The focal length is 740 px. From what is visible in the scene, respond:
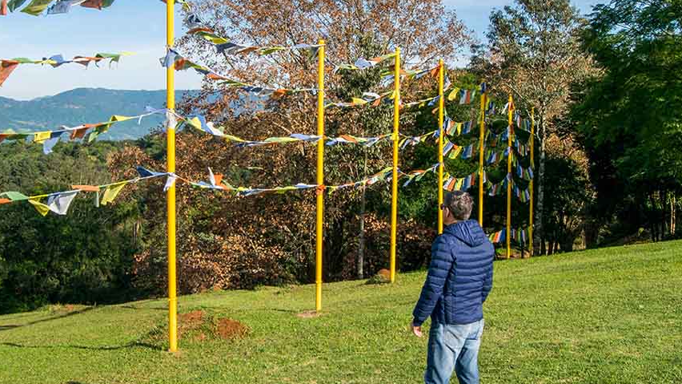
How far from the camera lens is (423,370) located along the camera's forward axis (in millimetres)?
8377

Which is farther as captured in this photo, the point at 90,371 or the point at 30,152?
the point at 30,152

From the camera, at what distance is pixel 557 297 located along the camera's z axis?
12301mm

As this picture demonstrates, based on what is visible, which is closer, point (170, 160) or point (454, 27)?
point (170, 160)

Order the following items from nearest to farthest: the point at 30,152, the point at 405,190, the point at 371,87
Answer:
the point at 371,87
the point at 405,190
the point at 30,152

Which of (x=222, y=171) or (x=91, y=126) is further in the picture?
(x=222, y=171)

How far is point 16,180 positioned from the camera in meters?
56.4

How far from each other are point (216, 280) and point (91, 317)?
8356 millimetres

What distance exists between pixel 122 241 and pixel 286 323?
34079 mm

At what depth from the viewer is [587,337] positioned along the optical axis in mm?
9252

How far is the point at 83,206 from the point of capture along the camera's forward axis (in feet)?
141

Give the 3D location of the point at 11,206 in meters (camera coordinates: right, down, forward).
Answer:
(-20.35, 0.90, 44.51)

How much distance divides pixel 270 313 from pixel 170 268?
351cm

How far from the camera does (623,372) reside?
7.56m

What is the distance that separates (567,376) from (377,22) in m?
18.3

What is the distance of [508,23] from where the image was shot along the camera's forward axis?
103 ft

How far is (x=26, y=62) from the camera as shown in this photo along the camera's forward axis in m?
7.75

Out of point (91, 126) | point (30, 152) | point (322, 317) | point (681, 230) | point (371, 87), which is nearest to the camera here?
point (91, 126)

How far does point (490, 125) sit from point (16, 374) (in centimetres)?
2585

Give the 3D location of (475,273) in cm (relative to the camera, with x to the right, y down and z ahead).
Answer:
(101, 62, 569)

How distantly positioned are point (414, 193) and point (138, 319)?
16.9 m

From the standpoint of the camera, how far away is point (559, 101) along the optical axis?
29.7 metres

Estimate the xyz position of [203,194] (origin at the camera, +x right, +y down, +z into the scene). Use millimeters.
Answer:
(-4602, 80, 24544)
